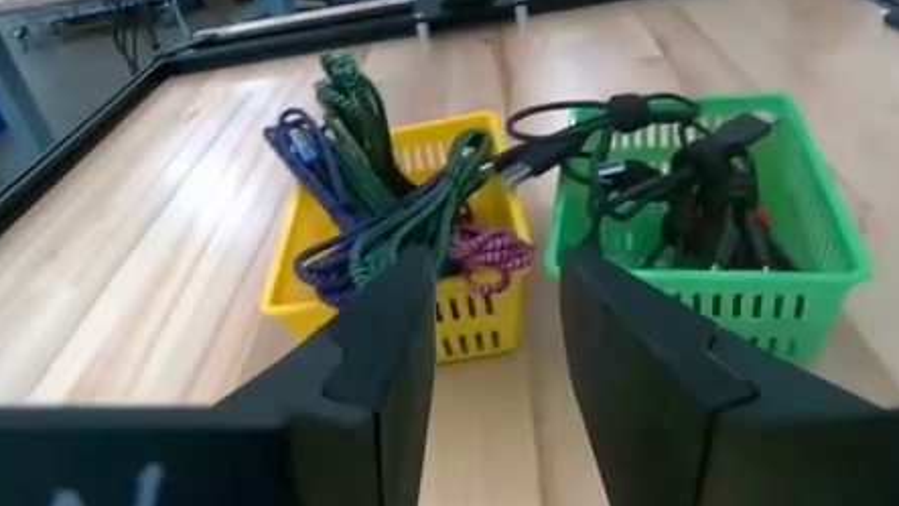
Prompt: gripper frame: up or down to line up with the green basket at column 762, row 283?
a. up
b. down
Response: b

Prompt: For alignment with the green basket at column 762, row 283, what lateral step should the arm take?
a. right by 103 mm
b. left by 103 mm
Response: a

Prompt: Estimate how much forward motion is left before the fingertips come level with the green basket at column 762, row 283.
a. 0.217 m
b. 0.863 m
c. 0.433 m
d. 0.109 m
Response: d

